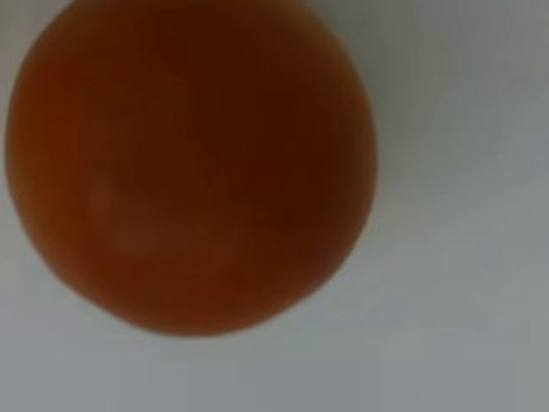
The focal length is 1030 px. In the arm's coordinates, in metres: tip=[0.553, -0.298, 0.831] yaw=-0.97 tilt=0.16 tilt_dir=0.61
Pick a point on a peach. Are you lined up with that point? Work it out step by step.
Peach: pixel (194, 144)
Spot straight below the gripper: (215, 254)
Offset right in the image ~ -0.004 m
Offset up in the image ~ 0.016 m
Image right, in the arm's axes = (cos(yaw), sin(yaw)) = (cos(-0.97), sin(-0.97)) = (0.565, -0.825)
Image up, in the arm's axes = (-sin(yaw), cos(yaw)) = (0.825, 0.565)
Move = offset right * image right + offset up * image up = -0.004 * (0.565, -0.825) + 0.016 * (0.825, 0.565) = (0.011, 0.012) m
Target = tip + move = (0.553, -0.298) + (0.011, 0.012) = (0.564, -0.286) m
Length of the move = sqrt(0.011**2 + 0.012**2) = 0.016 m
Lined up (within 0.02 m)? 0.016 < 0.02, so yes
